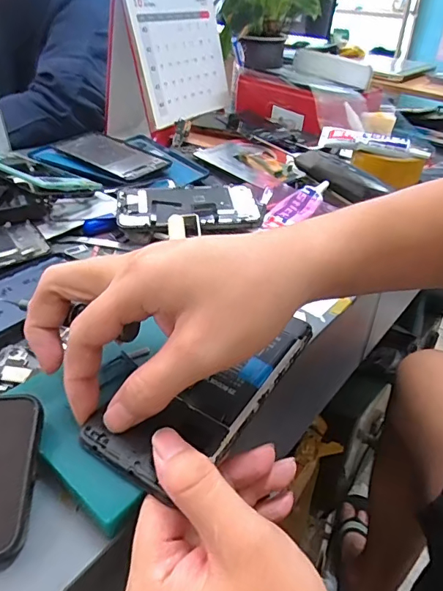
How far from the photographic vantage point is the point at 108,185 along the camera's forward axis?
1.701 feet

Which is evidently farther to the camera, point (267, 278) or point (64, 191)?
point (64, 191)

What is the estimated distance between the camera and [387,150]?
549mm

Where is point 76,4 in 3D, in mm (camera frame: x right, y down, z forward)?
(-217, -436, 656)

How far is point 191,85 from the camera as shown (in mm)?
706

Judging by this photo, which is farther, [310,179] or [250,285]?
[310,179]

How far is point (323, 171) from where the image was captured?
0.542 m

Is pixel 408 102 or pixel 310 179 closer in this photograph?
pixel 310 179

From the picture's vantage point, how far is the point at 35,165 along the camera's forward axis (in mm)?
543

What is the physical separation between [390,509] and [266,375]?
60.3cm

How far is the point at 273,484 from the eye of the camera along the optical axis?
26.5cm

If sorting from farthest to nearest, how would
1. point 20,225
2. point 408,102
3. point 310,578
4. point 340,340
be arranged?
point 408,102, point 340,340, point 20,225, point 310,578

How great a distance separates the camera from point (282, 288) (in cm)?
22.3

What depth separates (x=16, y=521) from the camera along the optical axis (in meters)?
0.227

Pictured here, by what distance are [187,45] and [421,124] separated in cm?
40.5

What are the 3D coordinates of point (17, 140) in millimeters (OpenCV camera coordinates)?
(-285, -219, 633)

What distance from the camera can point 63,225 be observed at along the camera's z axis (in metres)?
0.455

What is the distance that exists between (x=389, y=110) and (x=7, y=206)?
1.888ft

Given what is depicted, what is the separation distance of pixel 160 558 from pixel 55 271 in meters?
0.151

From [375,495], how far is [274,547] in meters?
0.658

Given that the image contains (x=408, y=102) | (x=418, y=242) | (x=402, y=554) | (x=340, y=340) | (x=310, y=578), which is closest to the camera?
(x=310, y=578)

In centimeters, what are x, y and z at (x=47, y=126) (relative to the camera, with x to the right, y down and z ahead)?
(-24.9, -24.3, 64.3)

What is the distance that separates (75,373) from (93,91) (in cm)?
55.8
